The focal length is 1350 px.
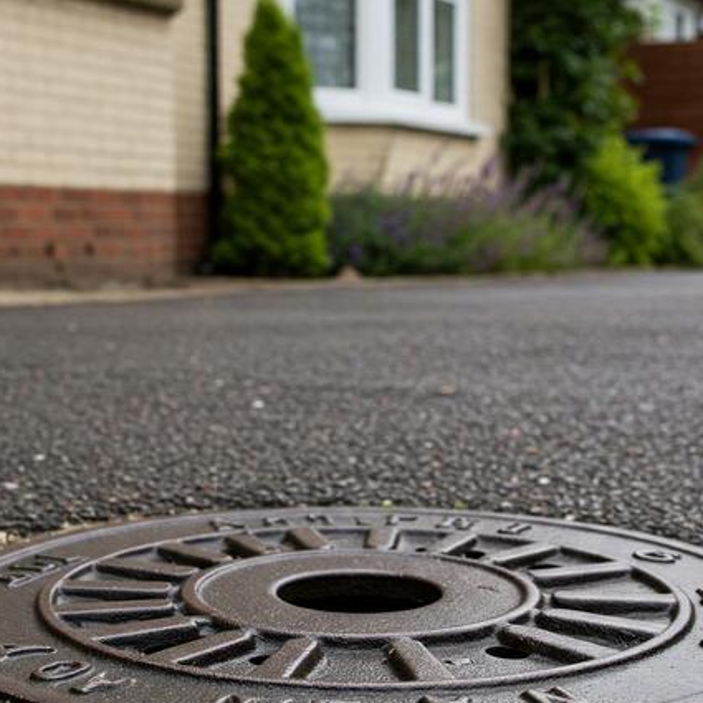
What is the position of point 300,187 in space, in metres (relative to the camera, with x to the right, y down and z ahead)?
(-0.36, -1.16, 9.60)

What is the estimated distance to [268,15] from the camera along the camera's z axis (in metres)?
9.93

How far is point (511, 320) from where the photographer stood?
6438mm

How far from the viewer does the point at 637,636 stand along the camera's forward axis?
1643 mm

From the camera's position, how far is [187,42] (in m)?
10.2

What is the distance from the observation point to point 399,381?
419 cm

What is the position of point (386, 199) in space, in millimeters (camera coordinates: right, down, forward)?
(269, -1179, 10499)

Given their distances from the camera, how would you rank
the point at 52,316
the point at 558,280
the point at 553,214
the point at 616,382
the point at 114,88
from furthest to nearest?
the point at 553,214
the point at 558,280
the point at 114,88
the point at 52,316
the point at 616,382

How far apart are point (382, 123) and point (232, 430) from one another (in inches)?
328

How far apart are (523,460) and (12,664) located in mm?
1575

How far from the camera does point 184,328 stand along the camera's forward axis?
5.84 m

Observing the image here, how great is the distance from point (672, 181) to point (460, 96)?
4219 millimetres

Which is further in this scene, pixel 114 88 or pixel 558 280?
pixel 558 280

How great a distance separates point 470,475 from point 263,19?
7.69 m

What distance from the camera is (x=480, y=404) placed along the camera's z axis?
3.74 metres

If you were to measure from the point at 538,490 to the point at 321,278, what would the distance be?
23.9ft

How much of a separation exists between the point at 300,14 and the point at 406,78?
129cm

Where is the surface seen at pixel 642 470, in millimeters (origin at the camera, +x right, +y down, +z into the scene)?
(613, 251, 2844)

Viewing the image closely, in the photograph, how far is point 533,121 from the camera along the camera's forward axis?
13712 millimetres

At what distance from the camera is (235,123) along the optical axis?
32.6 feet

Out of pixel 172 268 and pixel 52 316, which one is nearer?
pixel 52 316

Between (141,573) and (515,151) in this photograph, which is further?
(515,151)

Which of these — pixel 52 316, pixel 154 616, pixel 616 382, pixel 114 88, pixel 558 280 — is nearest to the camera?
pixel 154 616
